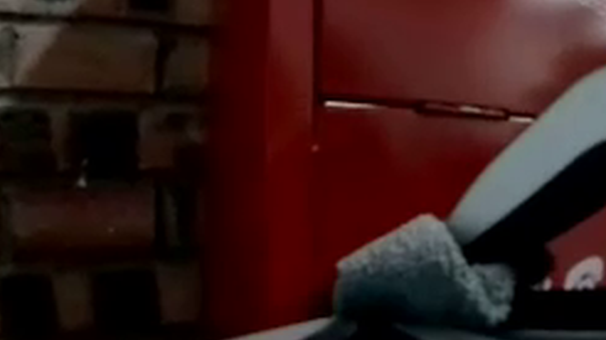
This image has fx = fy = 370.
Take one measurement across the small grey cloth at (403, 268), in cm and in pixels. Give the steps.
Real size ≈ 4.7 cm
Endpoints: (338, 262), (512, 278)
Size in the image = sqrt((512 - 338)^2 + (278 - 262)^2) = 175 px
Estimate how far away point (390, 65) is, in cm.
12.7
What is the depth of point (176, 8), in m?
0.280
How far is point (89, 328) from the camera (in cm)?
23.1
